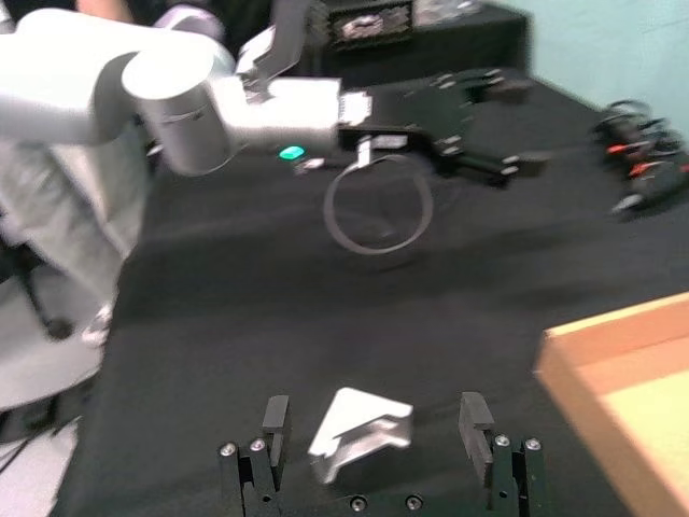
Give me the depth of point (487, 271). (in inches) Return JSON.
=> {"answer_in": 13.5}
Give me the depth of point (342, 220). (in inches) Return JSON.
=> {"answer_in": 16.2}
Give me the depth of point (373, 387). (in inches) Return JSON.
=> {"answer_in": 10.7}
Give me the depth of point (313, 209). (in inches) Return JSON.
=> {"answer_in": 17.0}
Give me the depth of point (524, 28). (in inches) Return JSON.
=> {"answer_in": 41.6}
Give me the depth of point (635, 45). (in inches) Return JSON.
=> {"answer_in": 31.3}
